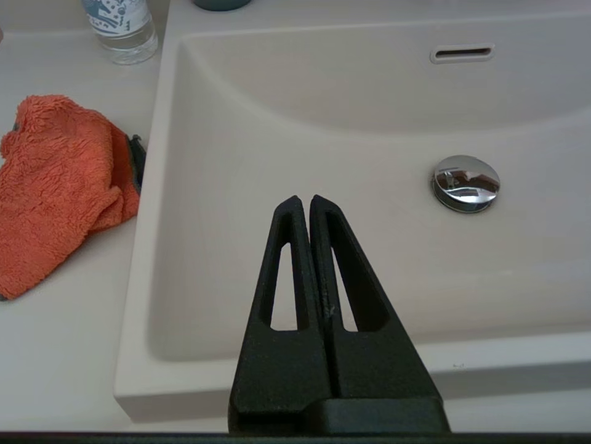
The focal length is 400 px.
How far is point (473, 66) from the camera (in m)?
0.436
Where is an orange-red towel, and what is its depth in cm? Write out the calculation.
Location: (48, 190)
Edge pixels: (24, 293), (94, 110)
Span in pixels = sqrt((94 - 24)^2 + (293 - 110)^2) = 196 px
Actual span: about 15.7 cm
Depth = focal length * actual span / span in pixels = 400 * 15.7 / 196 = 32.0 cm
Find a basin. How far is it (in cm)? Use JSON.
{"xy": [308, 123], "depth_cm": 46.3}
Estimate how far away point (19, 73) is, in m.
0.465
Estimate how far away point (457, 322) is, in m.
0.332
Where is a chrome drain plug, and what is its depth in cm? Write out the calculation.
Location: (466, 183)
Edge pixels: (434, 169), (495, 199)
Span in pixels = sqrt((495 - 434)^2 + (199 - 169)^2) = 68 px
Actual span: about 6.7 cm
Depth = focal length * actual span / span in pixels = 400 * 6.7 / 68 = 39.4 cm
